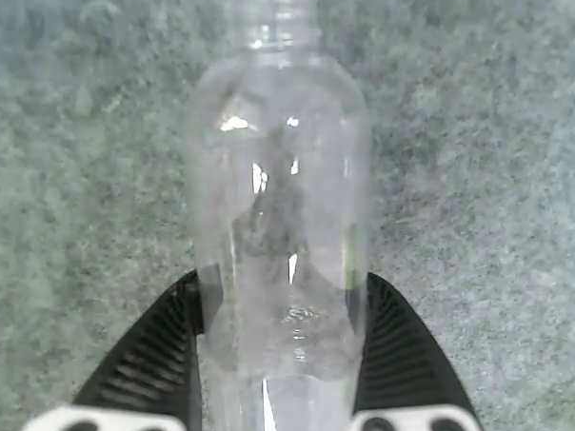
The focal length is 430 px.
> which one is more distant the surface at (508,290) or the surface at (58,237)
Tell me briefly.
My answer is the surface at (508,290).
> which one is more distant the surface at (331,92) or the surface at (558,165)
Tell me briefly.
My answer is the surface at (558,165).
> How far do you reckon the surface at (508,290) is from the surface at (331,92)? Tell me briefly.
9.5 centimetres or so.
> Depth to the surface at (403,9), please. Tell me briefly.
Its depth is about 11.8 centimetres.
